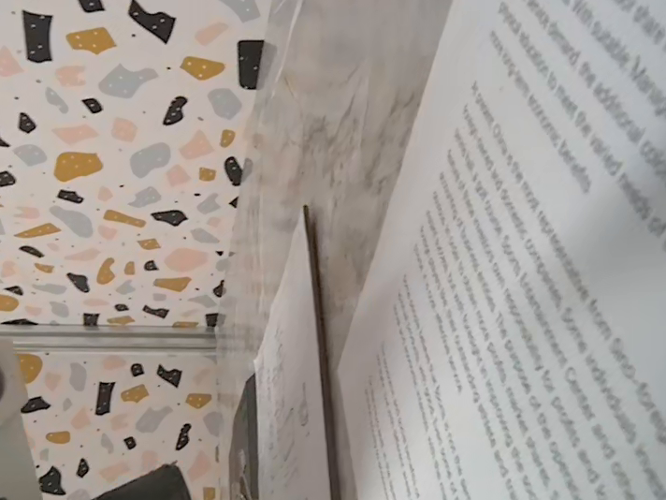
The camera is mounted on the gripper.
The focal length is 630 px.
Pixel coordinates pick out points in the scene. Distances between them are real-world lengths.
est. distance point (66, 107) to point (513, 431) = 25.1 in.
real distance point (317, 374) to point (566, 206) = 7.9 in.
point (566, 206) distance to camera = 5.0 in.
